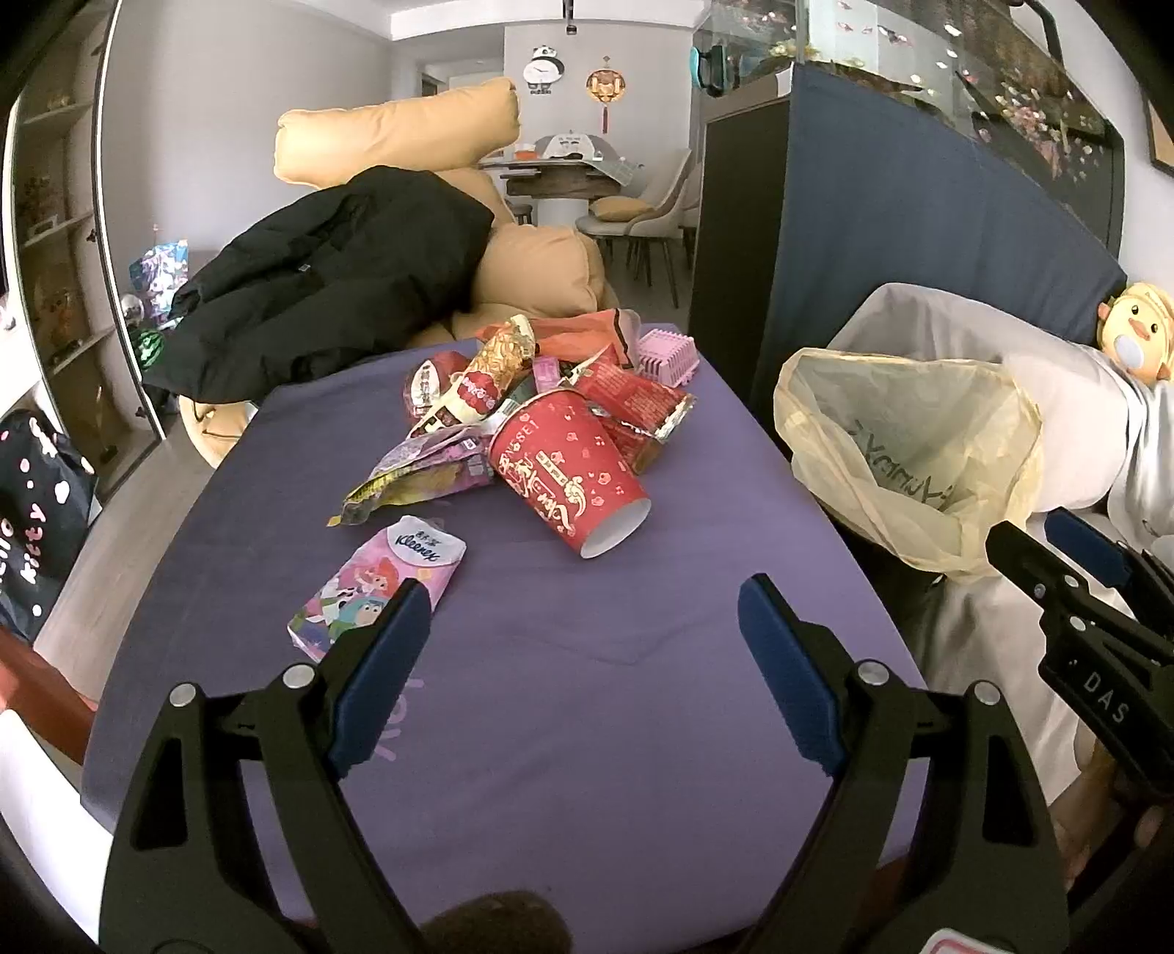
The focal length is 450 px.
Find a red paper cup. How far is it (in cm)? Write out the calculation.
Location: (552, 452)
Edges: (519, 409), (626, 537)
Span in the image = √((626 - 519)² + (537 - 409)²) = 167 px
True span ≈ 9.9 cm
Depth = focal length · true span / span in the image = 450 · 9.9 / 167 = 26.7 cm
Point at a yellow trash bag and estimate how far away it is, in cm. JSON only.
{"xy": [919, 455], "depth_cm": 36.2}
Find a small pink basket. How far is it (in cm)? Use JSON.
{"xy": [670, 359], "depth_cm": 41.2}
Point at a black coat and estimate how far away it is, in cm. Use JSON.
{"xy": [258, 306], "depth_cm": 49.7}
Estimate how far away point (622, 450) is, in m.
0.319
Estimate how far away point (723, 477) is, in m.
0.322
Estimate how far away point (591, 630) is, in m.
0.225
